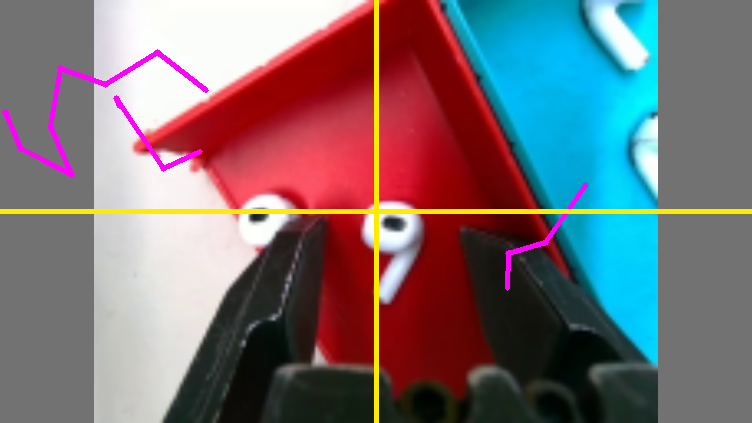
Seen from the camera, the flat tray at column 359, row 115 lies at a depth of 4 in.
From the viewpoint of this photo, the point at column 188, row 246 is 4 in away.
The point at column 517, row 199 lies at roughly 3 in from the camera.
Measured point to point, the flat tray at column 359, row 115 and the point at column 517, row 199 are 2 in apart.
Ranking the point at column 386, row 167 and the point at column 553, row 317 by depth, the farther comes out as the point at column 386, row 167.
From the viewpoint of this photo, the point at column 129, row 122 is 4 in away.
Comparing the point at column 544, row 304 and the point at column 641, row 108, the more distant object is the point at column 641, row 108.
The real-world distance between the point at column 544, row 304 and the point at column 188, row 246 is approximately 4 in.
